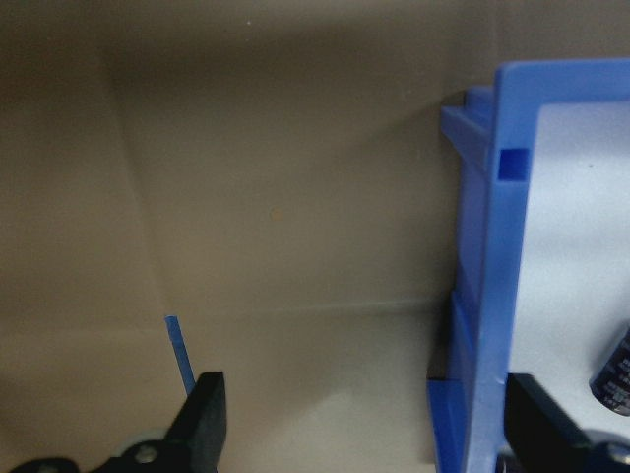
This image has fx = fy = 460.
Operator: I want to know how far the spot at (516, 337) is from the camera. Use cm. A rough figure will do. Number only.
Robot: 28
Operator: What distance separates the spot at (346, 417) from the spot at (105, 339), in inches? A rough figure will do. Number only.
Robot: 8
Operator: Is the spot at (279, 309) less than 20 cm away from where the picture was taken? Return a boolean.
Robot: false
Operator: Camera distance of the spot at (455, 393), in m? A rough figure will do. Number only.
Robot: 0.28
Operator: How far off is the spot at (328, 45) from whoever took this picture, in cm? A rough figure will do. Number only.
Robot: 26
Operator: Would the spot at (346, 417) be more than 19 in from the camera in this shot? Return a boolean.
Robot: false
